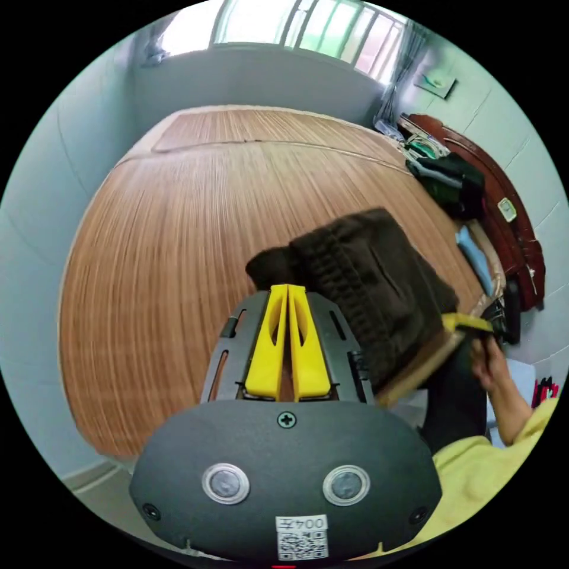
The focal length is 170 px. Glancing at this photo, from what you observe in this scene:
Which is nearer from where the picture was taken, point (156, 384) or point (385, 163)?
point (156, 384)

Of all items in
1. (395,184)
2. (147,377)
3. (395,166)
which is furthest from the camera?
(395,166)

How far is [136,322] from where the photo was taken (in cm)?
19.5

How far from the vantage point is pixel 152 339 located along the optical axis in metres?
0.193

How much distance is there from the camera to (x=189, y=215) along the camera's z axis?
28.2cm

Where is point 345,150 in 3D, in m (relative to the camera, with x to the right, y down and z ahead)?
(0.260, -0.607, 0.550)

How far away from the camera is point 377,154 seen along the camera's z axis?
64.4cm

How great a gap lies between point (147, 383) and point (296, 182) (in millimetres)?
506

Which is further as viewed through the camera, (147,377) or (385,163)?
(385,163)

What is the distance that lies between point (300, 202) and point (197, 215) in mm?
221

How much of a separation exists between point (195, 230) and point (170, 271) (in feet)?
0.295

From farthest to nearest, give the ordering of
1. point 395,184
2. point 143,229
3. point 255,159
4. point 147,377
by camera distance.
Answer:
point 395,184 → point 255,159 → point 143,229 → point 147,377

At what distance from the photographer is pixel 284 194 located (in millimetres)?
347

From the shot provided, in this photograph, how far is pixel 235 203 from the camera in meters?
0.313

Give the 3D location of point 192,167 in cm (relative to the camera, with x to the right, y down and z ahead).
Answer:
(-25.2, -33.1, 33.9)

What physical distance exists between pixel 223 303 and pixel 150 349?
13.3 centimetres

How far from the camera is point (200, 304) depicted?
228mm

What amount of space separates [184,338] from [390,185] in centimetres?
79.8

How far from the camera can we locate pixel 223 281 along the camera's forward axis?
0.815 feet

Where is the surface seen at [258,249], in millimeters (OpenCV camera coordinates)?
(-47, -69, 281)

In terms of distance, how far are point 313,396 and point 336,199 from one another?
43.8 cm

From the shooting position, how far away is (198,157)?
1.179 ft

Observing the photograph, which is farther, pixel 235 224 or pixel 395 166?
pixel 395 166
